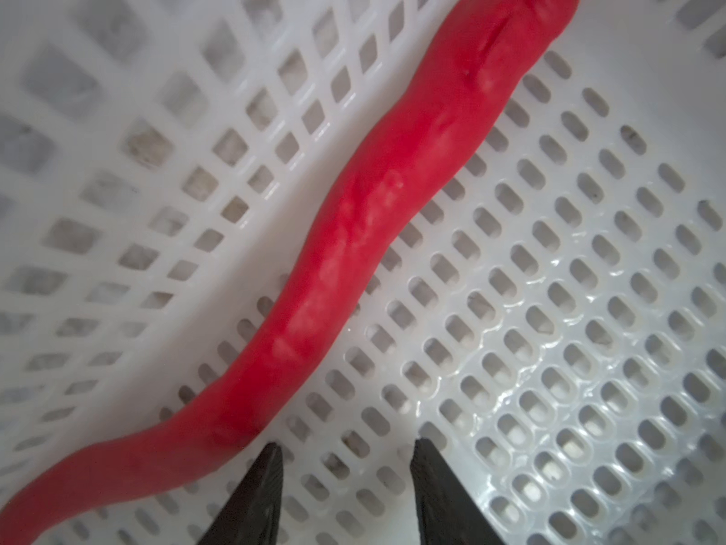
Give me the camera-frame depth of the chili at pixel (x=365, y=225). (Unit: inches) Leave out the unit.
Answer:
3
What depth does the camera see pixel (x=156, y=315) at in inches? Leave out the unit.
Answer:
4
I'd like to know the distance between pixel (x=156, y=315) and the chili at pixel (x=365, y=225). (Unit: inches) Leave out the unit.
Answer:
3
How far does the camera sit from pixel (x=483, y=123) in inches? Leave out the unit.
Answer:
3
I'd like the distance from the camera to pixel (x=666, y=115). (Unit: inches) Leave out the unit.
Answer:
4
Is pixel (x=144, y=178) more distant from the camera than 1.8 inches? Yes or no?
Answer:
Yes.
